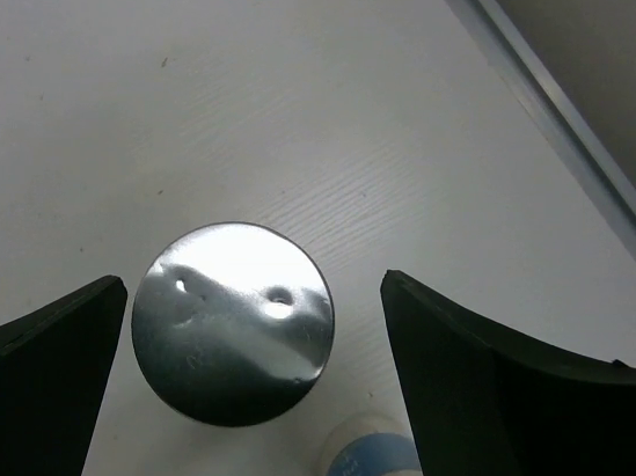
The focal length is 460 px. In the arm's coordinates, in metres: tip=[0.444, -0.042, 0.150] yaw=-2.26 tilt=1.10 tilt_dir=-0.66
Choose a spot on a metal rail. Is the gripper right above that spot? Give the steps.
Metal rail: at (543, 82)
Going straight down, the gripper lands at: (252, 284)
Offset right in the picture: about 0.181 m
Offset up in the picture: about 0.142 m
Picture right, in the arm's axes = (cos(yaw), sin(yaw)) = (cos(-2.26), sin(-2.26)) = (-0.636, -0.772)
Picture up, in the arm's axes = (-sin(yaw), cos(yaw)) = (0.772, -0.636)
Move = offset right * picture right + offset up * picture up = 0.181 * (-0.636, -0.772) + 0.142 * (0.772, -0.636) = (-0.005, -0.230) m
Goal = tip + move = (0.444, -0.042) + (-0.005, -0.230) = (0.439, -0.272) m
Distance to move = sqrt((-0.005)^2 + (-0.230)^2) = 0.230 m
Lined up (within 0.02 m)? 0.230 >= 0.02, so no
